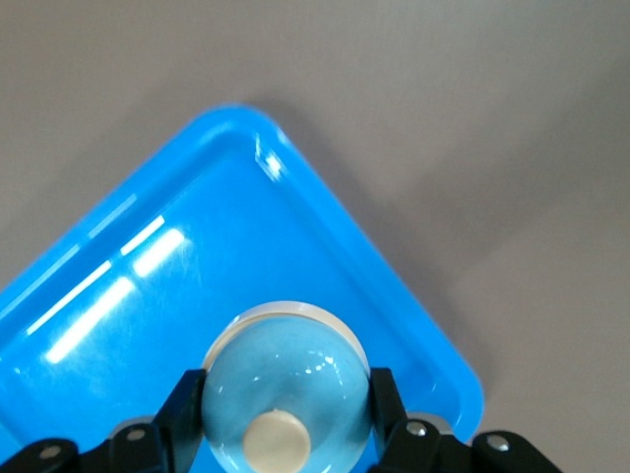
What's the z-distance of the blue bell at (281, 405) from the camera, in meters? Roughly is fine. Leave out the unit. 0.13
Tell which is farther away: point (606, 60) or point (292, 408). point (606, 60)
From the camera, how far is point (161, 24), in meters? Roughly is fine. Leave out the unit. 0.27
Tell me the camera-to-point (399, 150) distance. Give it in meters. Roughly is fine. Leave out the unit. 0.28
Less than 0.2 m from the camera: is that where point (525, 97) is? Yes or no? No
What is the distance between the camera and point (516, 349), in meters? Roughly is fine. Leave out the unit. 0.29
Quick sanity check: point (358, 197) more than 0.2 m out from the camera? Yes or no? Yes
